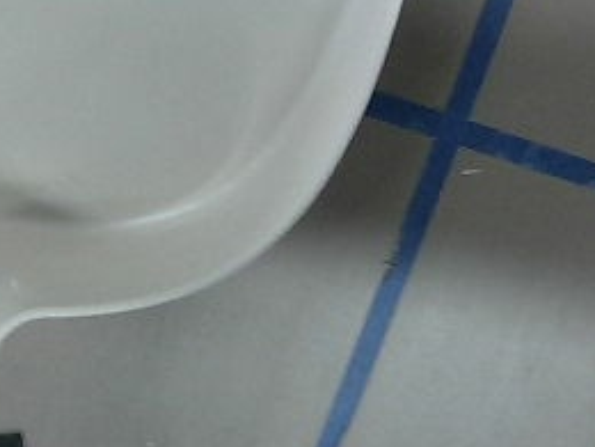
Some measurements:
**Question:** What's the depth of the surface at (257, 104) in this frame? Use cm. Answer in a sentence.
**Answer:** The camera is 38.1 centimetres from the surface at (257, 104).

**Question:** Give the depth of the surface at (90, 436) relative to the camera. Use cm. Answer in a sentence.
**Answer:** The surface at (90, 436) sits about 40.8 centimetres away.

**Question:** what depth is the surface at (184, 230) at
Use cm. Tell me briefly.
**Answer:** 39.0 centimetres.

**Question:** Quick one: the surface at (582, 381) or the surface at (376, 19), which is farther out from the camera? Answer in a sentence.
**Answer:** That would be the surface at (582, 381).

